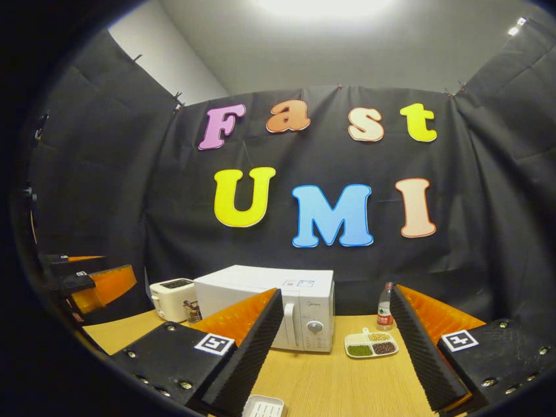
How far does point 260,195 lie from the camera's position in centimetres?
99.1

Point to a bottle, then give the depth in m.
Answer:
(383,306), 0.572 m

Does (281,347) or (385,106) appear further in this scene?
(385,106)

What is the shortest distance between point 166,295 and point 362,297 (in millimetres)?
778

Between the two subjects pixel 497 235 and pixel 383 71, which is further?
pixel 383 71

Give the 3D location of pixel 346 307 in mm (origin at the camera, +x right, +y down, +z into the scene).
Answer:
(261, 480, 771)

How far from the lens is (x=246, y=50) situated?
1.79m

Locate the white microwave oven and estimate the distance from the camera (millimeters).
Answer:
(314, 304), 489 millimeters

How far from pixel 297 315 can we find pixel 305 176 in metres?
0.67

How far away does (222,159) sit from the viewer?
1.10 metres

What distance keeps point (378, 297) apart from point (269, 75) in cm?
279.4

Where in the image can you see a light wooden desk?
[331,382]

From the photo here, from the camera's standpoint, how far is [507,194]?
476 millimetres

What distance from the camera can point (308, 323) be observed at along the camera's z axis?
488 millimetres

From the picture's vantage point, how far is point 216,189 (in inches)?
41.75

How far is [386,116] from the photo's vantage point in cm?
91.1

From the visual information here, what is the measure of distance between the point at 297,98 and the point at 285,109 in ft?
0.34

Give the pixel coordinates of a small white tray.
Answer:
(262,415)

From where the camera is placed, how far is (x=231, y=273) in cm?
73.6

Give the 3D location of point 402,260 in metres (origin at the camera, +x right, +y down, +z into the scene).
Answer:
(0.508, 0.260, 0.751)

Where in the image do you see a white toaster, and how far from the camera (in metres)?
(173, 297), 0.653 metres
